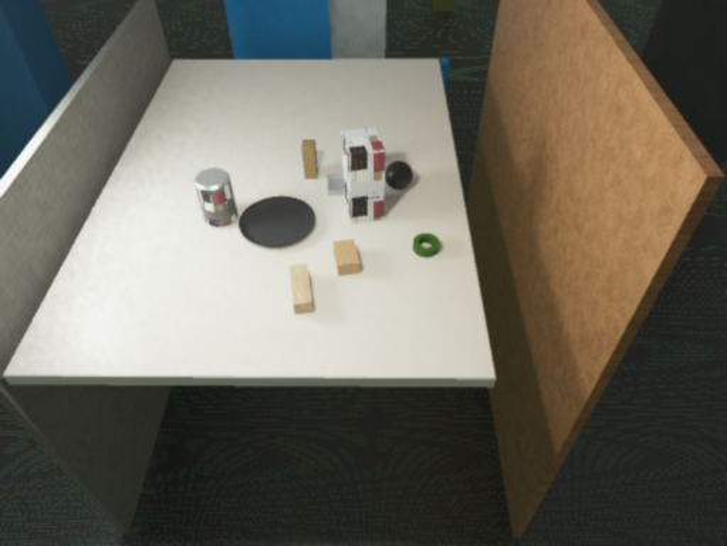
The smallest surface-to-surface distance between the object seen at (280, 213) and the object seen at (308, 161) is 3.4 inches.
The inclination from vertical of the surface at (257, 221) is 89 deg.
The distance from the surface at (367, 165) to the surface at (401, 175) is 6.2 inches.
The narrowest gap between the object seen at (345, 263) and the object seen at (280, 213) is 2.7 inches.
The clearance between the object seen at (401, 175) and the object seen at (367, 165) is 1.2 inches.
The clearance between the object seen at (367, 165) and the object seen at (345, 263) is 3.1 inches.
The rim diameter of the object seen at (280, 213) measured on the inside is 6.4 inches.
